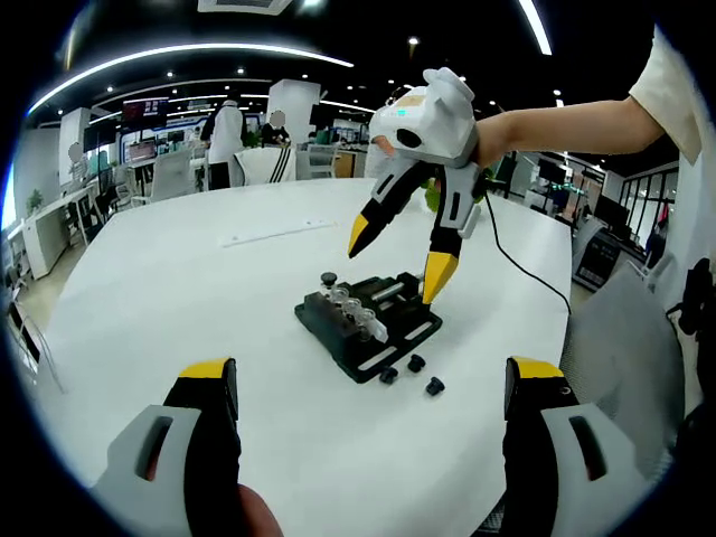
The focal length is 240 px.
**Question:** Can you tell how far pixel (197, 323) is from the camera? [inches]
**Answer:** The depth is 9.7 inches.

**Question:** Report the point-to-point distance between pixel (297, 411) and pixel (237, 337). [inches]
**Answer:** The distance is about 4.8 inches.

**Question:** Please report the distance between the lens and pixel (237, 337). [inches]
**Answer:** Its depth is about 9.6 inches.

**Question:** How much distance separates the camera from pixel (188, 158)? [inches]
**Answer:** Close to 61.5 inches.

**Question:** Need to know how much deeper pixel (203, 212) is than pixel (297, 411). [inches]
**Answer:** It's 17.2 inches farther away.

**Question:** Guess how far pixel (469, 352) is from the lens. [inches]
**Answer:** That's 10.5 inches.

**Question:** Compute the depth of pixel (275, 271) in camera coordinates. [inches]
**Answer:** Estimated at 15.2 inches.

**Question:** distance from pixel (197, 323) to pixel (469, 352)? [inches]
**Answer:** About 14.0 inches, straight-line.

